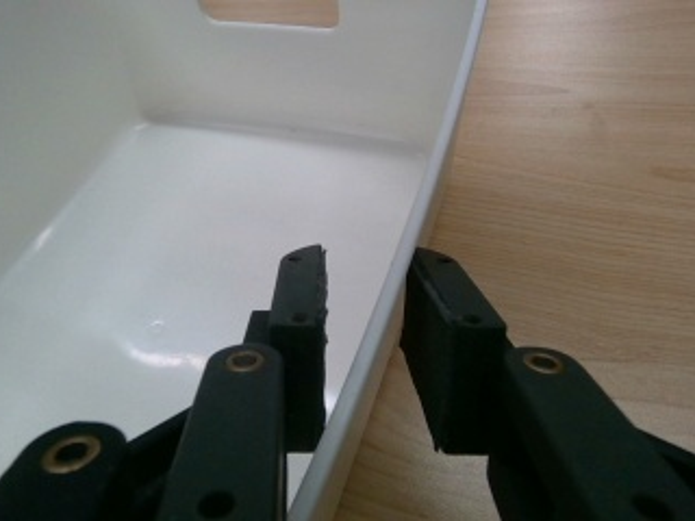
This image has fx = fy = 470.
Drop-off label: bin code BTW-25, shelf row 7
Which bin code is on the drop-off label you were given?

BTW-25

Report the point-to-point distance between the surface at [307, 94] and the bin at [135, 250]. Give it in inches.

4.4

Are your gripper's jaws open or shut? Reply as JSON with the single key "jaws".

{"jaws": "open"}

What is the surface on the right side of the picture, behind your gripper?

It is a light brown surface with a wood grain, like a tabletop or floor.

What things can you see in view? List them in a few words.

White bin, wooden surface, black gripper fingers

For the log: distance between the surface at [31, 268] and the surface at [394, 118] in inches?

7.2

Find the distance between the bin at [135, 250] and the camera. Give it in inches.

8.4

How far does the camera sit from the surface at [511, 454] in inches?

2.8

